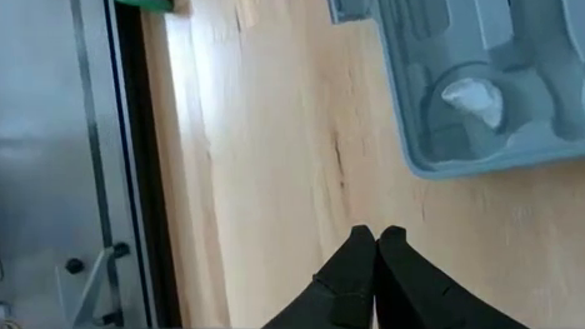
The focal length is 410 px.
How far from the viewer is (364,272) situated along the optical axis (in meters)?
0.077

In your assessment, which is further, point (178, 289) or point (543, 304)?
point (178, 289)

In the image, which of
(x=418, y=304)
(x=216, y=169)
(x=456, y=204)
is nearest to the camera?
(x=418, y=304)

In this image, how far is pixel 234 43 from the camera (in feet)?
0.922

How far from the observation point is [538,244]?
0.175m

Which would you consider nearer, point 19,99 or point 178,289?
point 178,289

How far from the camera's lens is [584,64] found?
149mm

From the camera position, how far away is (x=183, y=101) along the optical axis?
31.6 centimetres

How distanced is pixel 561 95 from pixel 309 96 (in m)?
0.136

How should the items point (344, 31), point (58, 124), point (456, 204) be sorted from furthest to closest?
point (58, 124)
point (344, 31)
point (456, 204)

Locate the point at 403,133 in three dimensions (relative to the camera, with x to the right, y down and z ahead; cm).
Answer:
(5.4, -1.5, 19.1)

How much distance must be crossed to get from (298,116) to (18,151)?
7.477 feet

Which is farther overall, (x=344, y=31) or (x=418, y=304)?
(x=344, y=31)

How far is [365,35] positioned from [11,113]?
2.345 meters

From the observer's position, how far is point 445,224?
201 mm

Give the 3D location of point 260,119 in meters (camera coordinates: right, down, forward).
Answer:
(-0.020, -0.029, 0.271)

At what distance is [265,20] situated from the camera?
0.264 m

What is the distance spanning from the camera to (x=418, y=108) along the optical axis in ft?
0.631

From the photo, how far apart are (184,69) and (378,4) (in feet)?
0.554

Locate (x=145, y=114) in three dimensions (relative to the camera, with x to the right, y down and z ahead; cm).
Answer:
(-11.4, -3.9, 33.2)

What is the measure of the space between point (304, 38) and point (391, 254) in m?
0.189

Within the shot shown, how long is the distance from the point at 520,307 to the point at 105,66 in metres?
0.331

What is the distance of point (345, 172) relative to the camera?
0.235 metres
